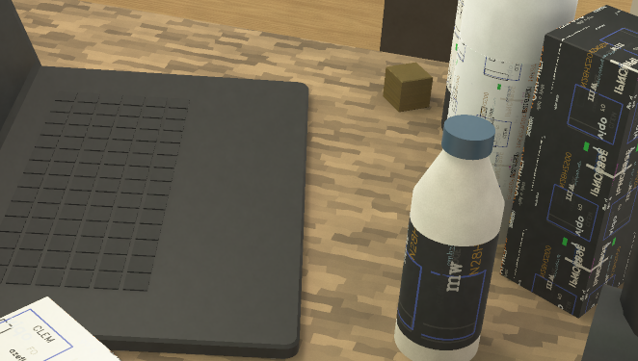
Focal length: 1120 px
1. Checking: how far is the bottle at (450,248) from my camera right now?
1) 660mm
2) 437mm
1
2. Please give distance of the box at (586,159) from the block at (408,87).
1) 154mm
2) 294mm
2
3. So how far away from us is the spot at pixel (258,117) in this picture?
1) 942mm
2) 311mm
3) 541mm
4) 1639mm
1
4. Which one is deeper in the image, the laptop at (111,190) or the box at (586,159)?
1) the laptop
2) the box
1
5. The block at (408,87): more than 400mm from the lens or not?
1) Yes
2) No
1
